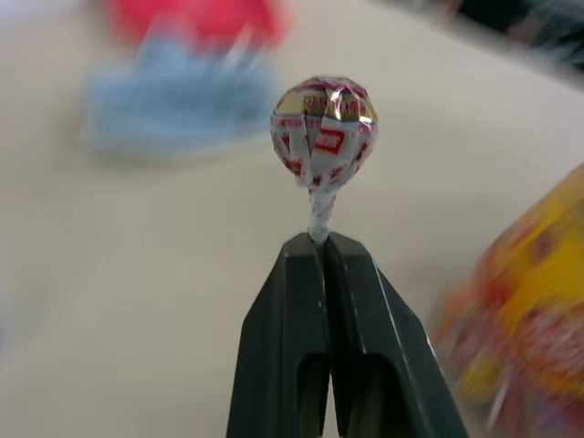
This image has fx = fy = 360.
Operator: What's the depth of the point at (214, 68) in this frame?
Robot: 14.4 inches.
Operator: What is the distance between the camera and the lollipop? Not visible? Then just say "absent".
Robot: 3.3 inches.
